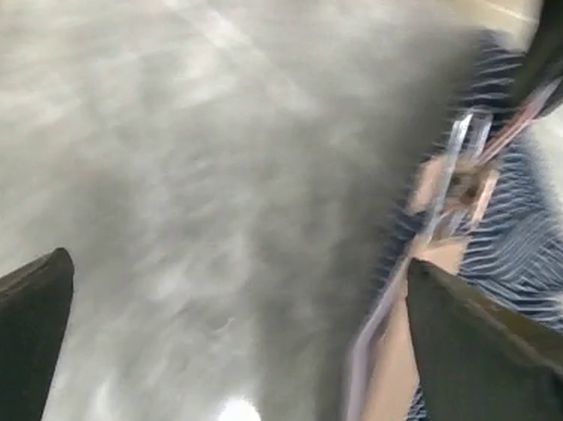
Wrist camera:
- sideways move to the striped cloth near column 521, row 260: right: 17.7 cm
